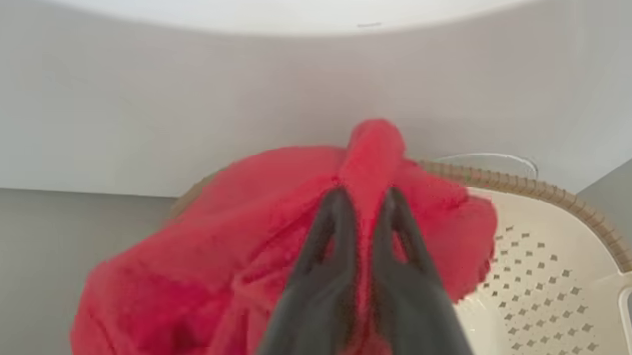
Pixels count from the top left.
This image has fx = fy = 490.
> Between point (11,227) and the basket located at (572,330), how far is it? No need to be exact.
40 cm
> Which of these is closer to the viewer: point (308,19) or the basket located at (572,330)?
point (308,19)
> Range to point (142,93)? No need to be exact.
27 cm
